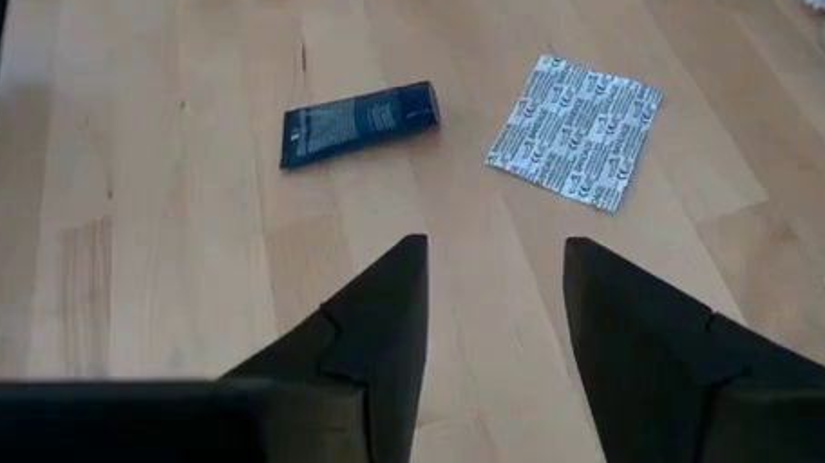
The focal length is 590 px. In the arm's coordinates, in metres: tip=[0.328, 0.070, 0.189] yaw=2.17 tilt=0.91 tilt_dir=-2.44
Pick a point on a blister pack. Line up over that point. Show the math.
Blister pack: at (578, 131)
Going straight down, the gripper lands at: (526, 420)
Gap right in the picture ≈ 0.042 m
Gap up in the picture ≈ 0.164 m
Picture right, in the arm's axes = (cos(yaw), sin(yaw)) = (cos(2.17), sin(2.17)) = (-0.564, 0.826)
Picture up, in the arm's axes = (-sin(yaw), cos(yaw)) = (-0.826, -0.564)
Move = gap right × picture right + gap up × picture up = 0.042 × (-0.564, 0.826) + 0.164 × (-0.826, -0.564) = (-0.159, -0.058) m
Target = tip + move = (0.328, 0.070) + (-0.159, -0.058) = (0.169, 0.012) m
Distance to move = √((-0.159)² + (-0.058)²) = 0.169 m
Lined up already (within 0.02 m)? 0.169 ≥ 0.02, so no
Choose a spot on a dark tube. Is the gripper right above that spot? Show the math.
Dark tube: at (359, 125)
Going straight down, the gripper lands at: (526, 420)
Gap right in the picture ≈ -0.091 m
Gap up in the picture ≈ 0.165 m
Picture right, in the arm's axes = (cos(yaw), sin(yaw)) = (cos(2.17), sin(2.17)) = (-0.564, 0.826)
Picture up, in the arm's axes = (-sin(yaw), cos(yaw)) = (-0.826, -0.564)
Move = gap right × picture right + gap up × picture up = -0.091 × (-0.564, 0.826) + 0.165 × (-0.826, -0.564) = (-0.085, -0.168) m
Target = tip + move = (0.328, 0.070) + (-0.085, -0.168) = (0.243, -0.098) m
Distance to move = √((-0.085)² + (-0.168)²) = 0.188 m
Lined up (within 0.02 m)? 0.188 ≥ 0.02, so no
